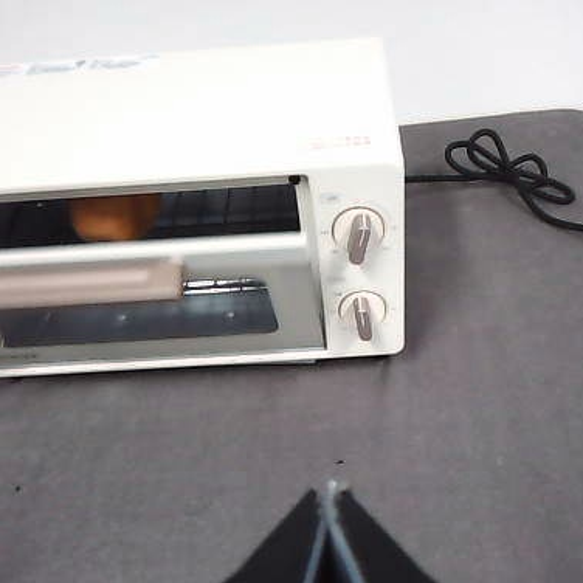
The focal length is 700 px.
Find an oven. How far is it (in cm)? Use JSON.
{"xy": [168, 109], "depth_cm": 52.0}
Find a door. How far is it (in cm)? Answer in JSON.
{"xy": [75, 286], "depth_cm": 46.4}
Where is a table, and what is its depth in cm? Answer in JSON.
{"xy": [569, 403], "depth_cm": 56.5}
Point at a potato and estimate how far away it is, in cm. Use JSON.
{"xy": [112, 214], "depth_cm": 53.7}
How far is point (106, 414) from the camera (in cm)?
58.4
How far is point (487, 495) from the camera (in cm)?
51.0
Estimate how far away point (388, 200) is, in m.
0.47
